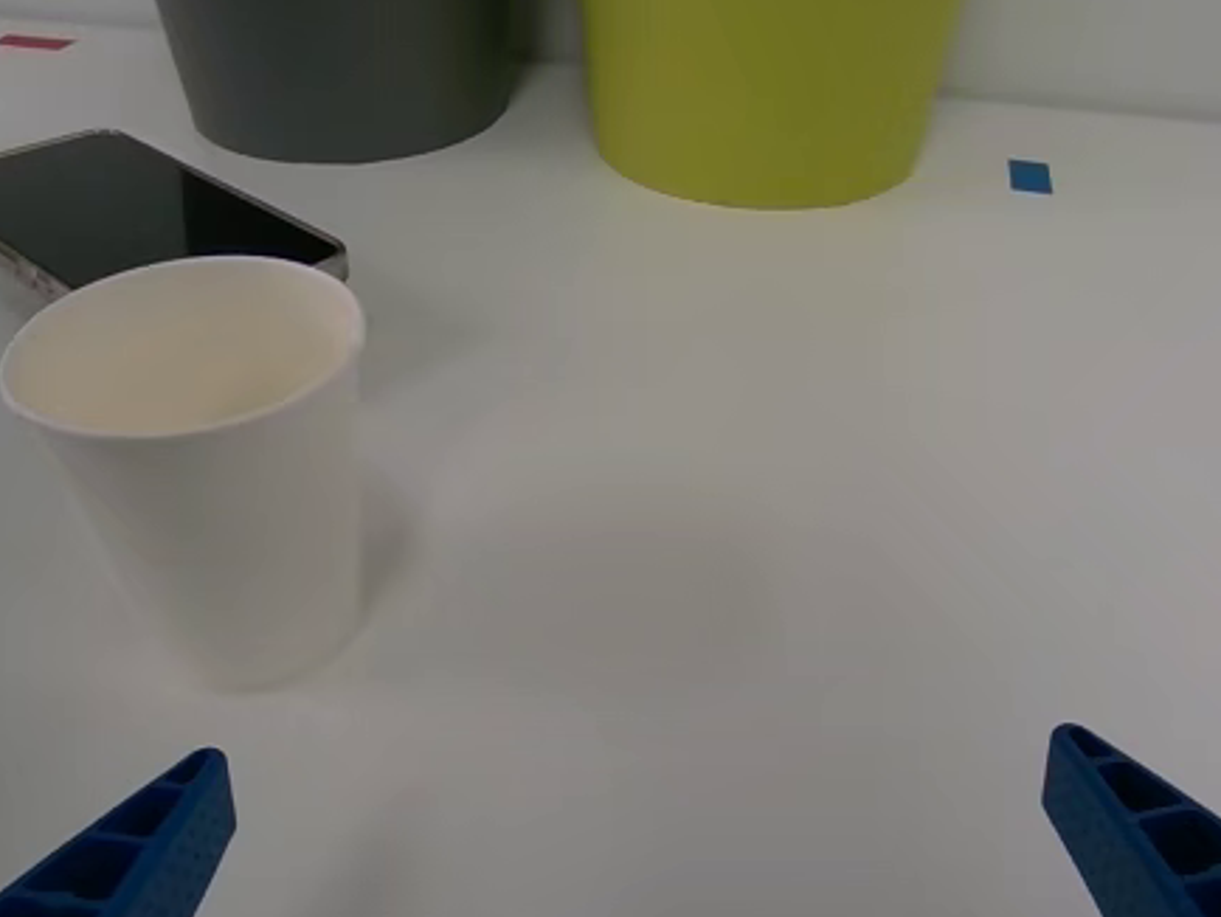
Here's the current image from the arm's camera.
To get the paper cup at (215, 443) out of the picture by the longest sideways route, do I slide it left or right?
right
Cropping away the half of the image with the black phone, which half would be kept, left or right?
right
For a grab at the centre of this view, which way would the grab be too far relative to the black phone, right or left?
right
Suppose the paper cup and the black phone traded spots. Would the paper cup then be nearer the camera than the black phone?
no
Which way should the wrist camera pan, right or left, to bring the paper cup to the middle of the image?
left
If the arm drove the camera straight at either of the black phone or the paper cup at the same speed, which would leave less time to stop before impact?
the paper cup
